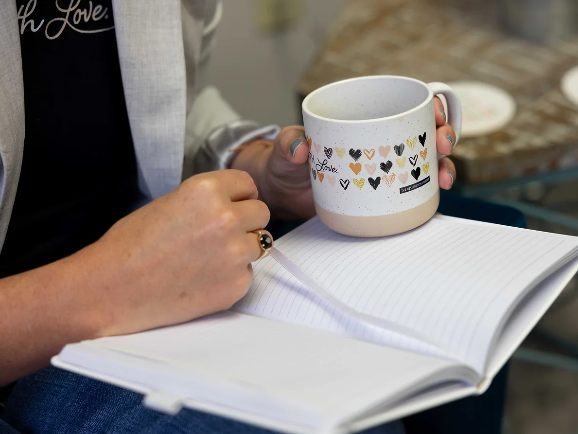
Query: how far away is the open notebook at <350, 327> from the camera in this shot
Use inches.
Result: Roughly 22.3 in.
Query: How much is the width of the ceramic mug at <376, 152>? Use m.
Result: Close to 0.077 m.
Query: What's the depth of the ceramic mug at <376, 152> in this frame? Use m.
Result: It's 0.594 m away.
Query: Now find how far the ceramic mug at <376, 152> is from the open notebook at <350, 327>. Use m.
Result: My estimate is 0.103 m.
